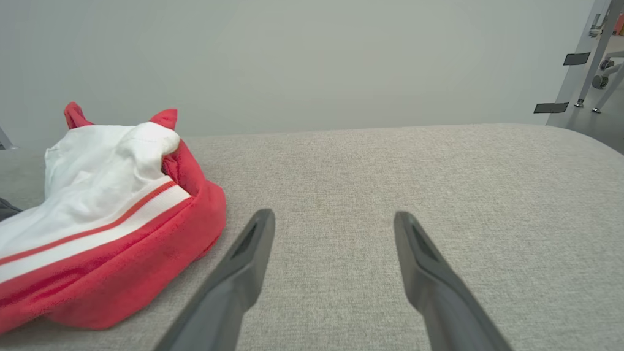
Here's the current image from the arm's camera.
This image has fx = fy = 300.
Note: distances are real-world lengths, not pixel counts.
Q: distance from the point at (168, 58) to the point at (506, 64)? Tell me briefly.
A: Estimated: 60.9 cm.
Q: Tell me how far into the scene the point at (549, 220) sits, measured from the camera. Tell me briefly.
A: It's roughly 21.5 cm from the lens.
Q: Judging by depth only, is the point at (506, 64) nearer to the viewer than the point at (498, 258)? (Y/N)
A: N
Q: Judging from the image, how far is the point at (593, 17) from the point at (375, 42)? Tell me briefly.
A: It comes to 36.0 cm.
